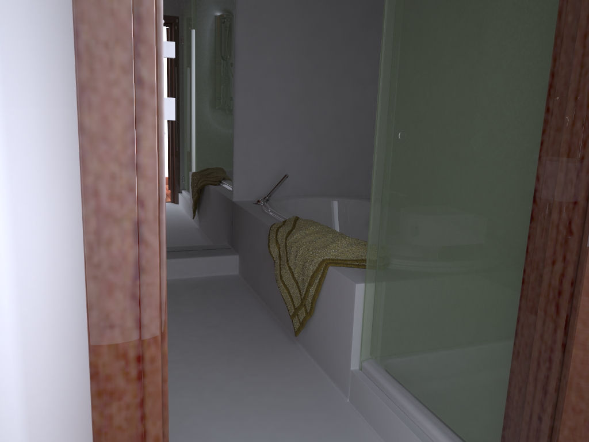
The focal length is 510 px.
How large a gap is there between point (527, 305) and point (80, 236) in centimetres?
84

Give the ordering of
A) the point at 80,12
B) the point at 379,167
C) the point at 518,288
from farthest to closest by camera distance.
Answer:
the point at 379,167 > the point at 518,288 > the point at 80,12

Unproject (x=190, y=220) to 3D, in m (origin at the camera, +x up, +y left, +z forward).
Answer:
(0.01, 0.68, 3.30)

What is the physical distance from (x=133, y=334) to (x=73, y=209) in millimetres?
160

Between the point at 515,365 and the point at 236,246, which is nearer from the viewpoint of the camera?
the point at 515,365

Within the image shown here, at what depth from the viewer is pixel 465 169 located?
1321 millimetres

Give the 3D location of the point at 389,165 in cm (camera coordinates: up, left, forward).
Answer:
(18, -31, 167)

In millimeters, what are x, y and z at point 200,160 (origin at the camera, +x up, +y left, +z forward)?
(383, 599, 3251)

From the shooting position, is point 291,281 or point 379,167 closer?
point 379,167

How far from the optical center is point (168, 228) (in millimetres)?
3266

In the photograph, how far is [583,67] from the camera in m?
0.85

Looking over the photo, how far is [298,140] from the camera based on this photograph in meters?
3.48

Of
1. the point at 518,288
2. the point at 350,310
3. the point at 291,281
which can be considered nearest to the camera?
the point at 518,288

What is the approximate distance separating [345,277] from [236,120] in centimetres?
177

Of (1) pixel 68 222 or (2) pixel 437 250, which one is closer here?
(1) pixel 68 222

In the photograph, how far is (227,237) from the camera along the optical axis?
342cm

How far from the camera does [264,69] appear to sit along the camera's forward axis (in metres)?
3.30

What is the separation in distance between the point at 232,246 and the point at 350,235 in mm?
796

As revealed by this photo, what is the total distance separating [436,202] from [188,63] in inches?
85.2

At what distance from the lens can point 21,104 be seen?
55 cm

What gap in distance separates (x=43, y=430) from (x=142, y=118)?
1.33 ft

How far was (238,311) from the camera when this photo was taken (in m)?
2.69

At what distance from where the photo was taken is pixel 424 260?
59.2 inches
